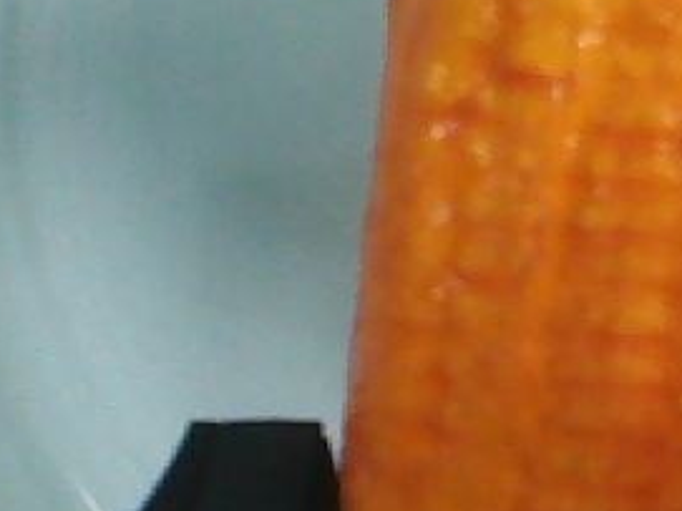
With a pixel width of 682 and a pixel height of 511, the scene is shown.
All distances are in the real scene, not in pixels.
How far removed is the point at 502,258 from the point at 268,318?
86 mm

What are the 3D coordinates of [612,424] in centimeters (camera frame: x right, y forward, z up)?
(2.2, 10.0, -1.4)

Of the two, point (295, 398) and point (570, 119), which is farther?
point (295, 398)

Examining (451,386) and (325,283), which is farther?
(325,283)

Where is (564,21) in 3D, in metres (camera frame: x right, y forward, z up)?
(0.017, 0.092, 0.018)

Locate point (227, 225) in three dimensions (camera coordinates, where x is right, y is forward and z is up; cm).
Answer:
(-1.6, 18.1, 0.4)

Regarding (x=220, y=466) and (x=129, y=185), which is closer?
(x=220, y=466)

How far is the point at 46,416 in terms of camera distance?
7.35 inches

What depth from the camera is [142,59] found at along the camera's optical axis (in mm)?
181

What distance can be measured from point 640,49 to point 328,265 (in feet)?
0.294

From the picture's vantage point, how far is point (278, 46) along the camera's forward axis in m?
0.173

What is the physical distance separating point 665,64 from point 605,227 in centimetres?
1.4

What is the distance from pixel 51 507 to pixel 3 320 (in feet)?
0.089

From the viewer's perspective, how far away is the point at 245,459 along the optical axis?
109mm

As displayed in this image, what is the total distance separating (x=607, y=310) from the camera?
0.322ft

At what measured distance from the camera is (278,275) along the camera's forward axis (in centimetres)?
18.0

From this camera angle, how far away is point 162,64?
0.180m

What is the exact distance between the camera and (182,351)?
0.187 m

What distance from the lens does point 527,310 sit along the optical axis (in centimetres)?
9.9

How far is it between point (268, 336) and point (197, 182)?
0.024 meters
